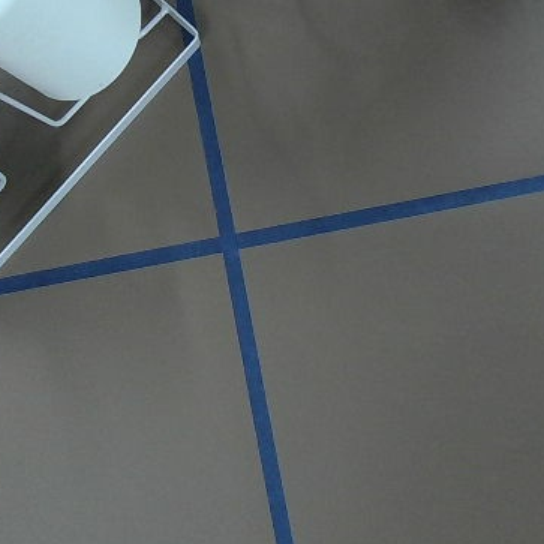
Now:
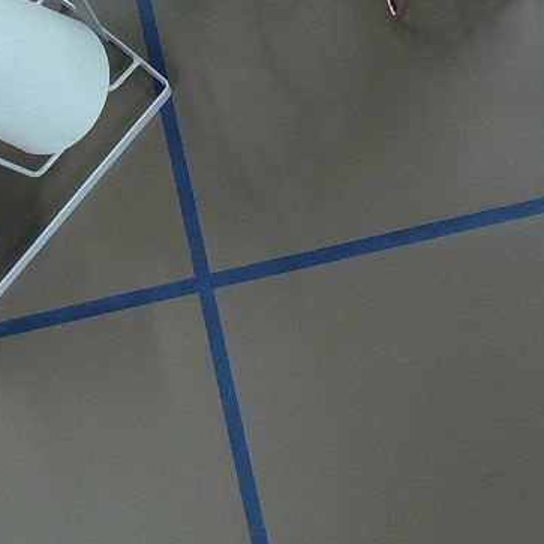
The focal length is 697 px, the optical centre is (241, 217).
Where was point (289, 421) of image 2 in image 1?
[313, 388]
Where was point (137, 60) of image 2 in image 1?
[165, 8]
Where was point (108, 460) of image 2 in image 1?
[124, 421]
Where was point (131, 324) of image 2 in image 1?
[151, 283]
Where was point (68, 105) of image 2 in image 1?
[98, 46]
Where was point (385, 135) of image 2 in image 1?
[423, 96]
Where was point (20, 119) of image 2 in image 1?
[47, 58]
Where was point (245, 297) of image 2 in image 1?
[270, 259]
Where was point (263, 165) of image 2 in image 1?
[293, 123]
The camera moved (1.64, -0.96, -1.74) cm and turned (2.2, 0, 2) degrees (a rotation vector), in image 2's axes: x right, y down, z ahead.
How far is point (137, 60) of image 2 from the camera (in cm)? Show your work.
Same point in image 1: (165, 8)
Lens distortion: small
Without the rotation = (165, 8) rotated by (-2.2, 0, -2) degrees = (159, 40)
Parallax in x = 159 - 137 = 22 px
Pixels from centre = 159 - 241 = -82 px
Depth = (focal length × move right - pixels from centre × move ahead) / parallax = (697 × 1.64 - (-82) × (-1.74)) / 22 = (1143.08 - 142.68) / 22 = 1000.4 / 22 = 45.5 cm
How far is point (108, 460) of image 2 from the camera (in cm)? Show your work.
Same point in image 1: (124, 421)
Lens distortion: small
Without the rotation = (124, 421) rotated by (-2.2, 0, -2) degrees = (130, 454)
Parallax in x = 130 - 108 = 22 px
Pixels from centre = 130 - 241 = -111 px
Depth = (focal length × move right - pixels from centre × move ahead) / parallax = (697 × 1.64 - (-111) × (-1.74)) / 22 = (1143.08 - 193.14) / 22 = 949.94 / 22 = 43.2 cm
